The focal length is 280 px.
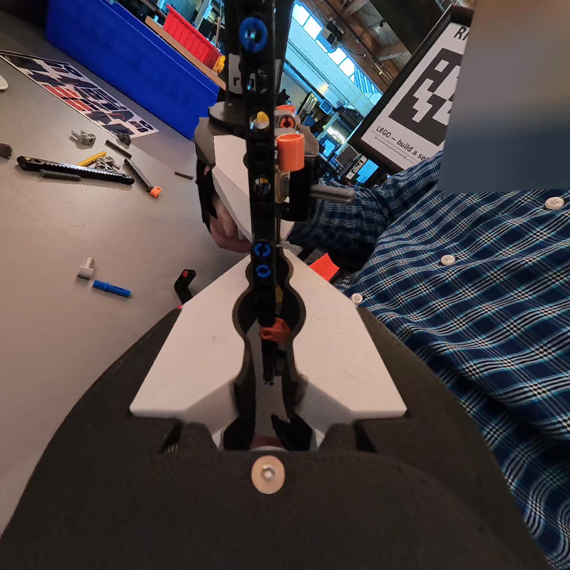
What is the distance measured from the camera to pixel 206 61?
150.4 cm

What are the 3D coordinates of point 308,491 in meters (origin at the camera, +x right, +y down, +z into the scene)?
(0.004, 0.035, 0.048)

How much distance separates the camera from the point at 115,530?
0.137 ft

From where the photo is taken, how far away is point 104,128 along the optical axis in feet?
1.168

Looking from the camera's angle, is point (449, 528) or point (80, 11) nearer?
point (449, 528)

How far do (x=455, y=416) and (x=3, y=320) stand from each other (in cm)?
19.7

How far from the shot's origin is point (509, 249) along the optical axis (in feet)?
0.752

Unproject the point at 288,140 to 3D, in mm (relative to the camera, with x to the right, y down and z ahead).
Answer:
(1, -50, 95)

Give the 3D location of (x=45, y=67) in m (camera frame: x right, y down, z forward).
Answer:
(-0.334, -0.303, 0.365)

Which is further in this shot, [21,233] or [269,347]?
[21,233]

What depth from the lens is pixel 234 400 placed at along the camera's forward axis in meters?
0.070

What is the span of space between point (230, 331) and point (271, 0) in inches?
3.40

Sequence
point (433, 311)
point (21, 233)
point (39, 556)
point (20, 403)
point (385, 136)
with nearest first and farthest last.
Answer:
1. point (39, 556)
2. point (20, 403)
3. point (21, 233)
4. point (433, 311)
5. point (385, 136)

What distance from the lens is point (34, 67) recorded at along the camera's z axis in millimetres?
345

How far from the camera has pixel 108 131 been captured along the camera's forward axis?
0.358 meters

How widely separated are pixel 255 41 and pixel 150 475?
0.100 metres

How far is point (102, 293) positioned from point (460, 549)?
211mm

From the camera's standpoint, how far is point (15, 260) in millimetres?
160

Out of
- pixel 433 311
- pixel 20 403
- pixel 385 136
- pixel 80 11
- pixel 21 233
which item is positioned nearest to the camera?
pixel 20 403

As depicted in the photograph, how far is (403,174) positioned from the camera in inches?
17.62

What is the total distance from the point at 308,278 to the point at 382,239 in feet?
0.862

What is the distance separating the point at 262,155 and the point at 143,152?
15.12 inches
